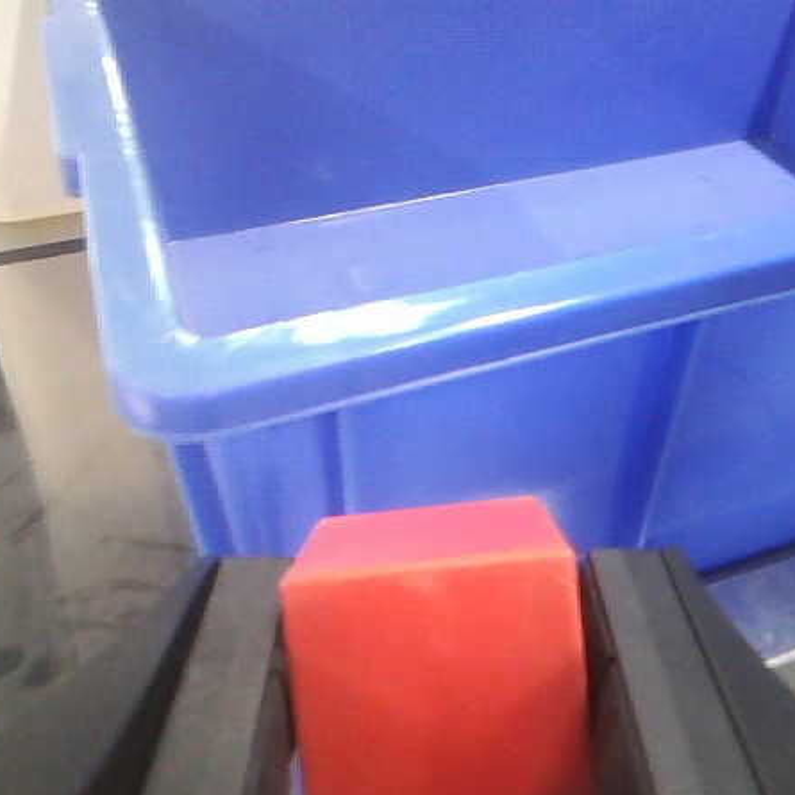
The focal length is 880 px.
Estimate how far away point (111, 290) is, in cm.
20.8
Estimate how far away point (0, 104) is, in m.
0.487
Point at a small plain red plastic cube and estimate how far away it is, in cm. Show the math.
Position in the image: (435, 633)
Endpoints: (294, 693), (585, 666)
Size in the image = √((585 − 294)² + (693 − 666)²) = 292 px
Real size ≈ 3.3 cm
Distance = focal length × real size / size in the image = 880 × 3.3 / 292 = 9.9 cm
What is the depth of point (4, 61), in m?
0.471
